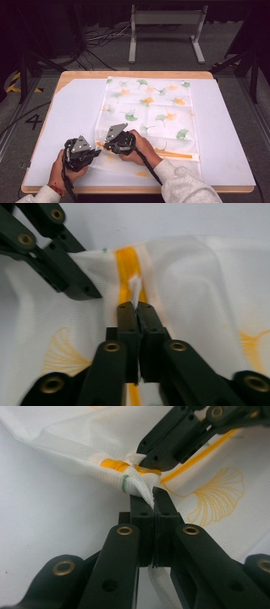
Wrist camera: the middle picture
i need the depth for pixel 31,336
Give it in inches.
That's 4.9 inches.
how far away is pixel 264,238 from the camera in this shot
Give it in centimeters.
Depth: 20.4 centimeters.
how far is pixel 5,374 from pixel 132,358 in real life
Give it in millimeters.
95 millimeters or so.
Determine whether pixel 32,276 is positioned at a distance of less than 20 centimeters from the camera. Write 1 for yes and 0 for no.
1
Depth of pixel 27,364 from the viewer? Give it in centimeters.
That's 11.5 centimeters.
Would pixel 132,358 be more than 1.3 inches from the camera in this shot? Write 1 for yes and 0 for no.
1
